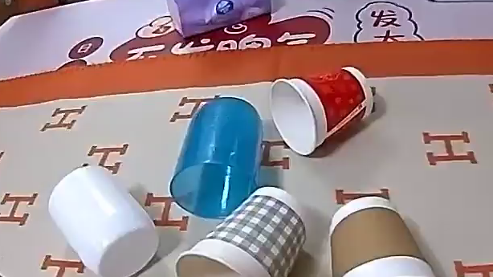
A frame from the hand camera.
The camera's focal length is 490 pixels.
Input: Which way should a wrist camera swing, left or right, to re-center its view from the red paper cup at (x=310, y=107) to the blue plastic cup at (x=221, y=155)?
Output: left
Input: If a robot mixed up left and right and fetched what it thought was the left one of the red paper cup at (x=310, y=107) and the blue plastic cup at (x=221, y=155) in this image, which would it bring, the red paper cup at (x=310, y=107) or the blue plastic cup at (x=221, y=155)?
Output: the red paper cup
Input: If you spun the picture half a turn, which of the blue plastic cup at (x=221, y=155) or the red paper cup at (x=310, y=107) would sit lower in the frame?
Output: the red paper cup
